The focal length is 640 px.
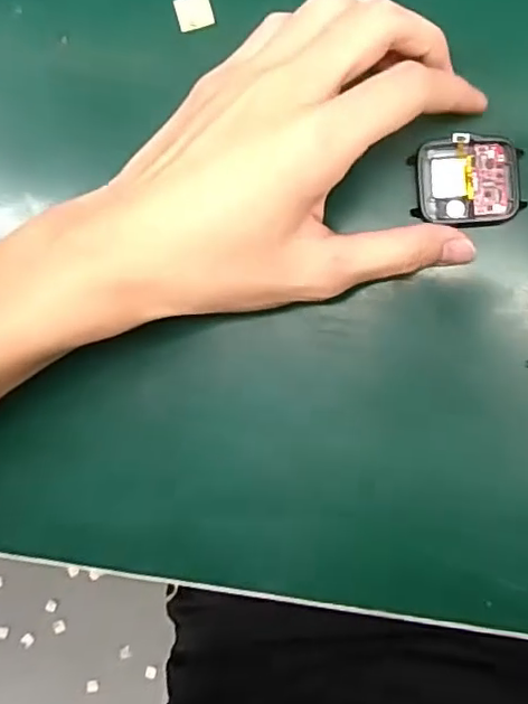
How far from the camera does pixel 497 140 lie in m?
0.247

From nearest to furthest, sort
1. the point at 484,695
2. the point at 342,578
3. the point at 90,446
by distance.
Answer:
the point at 90,446 → the point at 342,578 → the point at 484,695

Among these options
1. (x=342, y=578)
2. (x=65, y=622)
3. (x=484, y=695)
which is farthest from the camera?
(x=65, y=622)

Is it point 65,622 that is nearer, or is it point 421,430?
point 421,430

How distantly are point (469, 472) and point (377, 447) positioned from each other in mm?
51

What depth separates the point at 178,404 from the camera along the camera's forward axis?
309mm

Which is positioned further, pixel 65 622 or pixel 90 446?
pixel 65 622

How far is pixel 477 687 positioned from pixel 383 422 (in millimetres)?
179

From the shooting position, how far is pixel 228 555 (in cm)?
32.4

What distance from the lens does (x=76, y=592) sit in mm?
1143

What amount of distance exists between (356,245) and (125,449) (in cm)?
13.7

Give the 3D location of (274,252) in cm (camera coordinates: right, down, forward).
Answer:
(0.7, -3.8, 23.4)

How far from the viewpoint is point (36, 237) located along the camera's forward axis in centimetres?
25.8

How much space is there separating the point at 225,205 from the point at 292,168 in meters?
0.027

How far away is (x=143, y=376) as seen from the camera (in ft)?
0.993

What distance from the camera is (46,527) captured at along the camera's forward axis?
1.018 feet

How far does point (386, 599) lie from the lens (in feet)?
1.100

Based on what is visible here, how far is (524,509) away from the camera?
326 millimetres

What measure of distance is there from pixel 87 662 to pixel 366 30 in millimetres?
1120

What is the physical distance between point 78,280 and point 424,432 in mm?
191

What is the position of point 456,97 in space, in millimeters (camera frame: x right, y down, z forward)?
(77, -102, 231)

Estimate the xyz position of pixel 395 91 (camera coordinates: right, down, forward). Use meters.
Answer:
(0.048, -0.096, 0.215)

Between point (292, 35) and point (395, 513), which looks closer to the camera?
point (292, 35)
